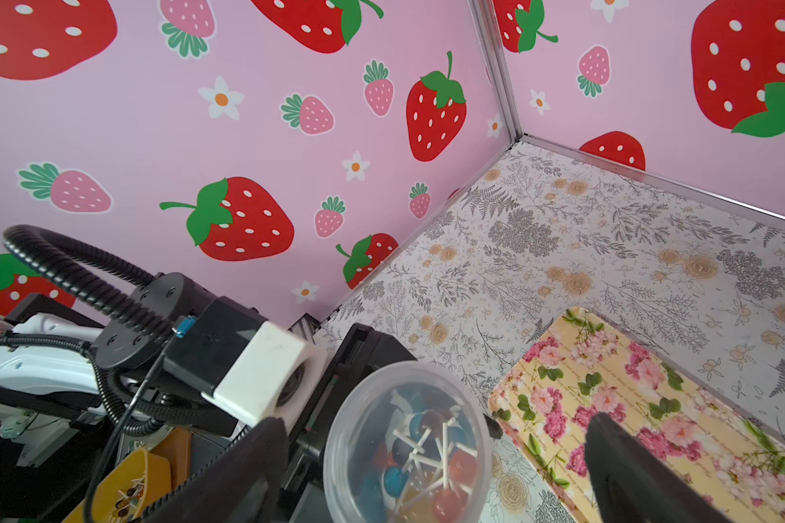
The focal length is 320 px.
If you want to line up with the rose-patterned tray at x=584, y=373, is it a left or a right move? right
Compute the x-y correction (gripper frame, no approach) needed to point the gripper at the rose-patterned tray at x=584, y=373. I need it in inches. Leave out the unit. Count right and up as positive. 8.6, -10.3
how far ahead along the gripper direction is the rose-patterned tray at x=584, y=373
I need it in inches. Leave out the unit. 11.2
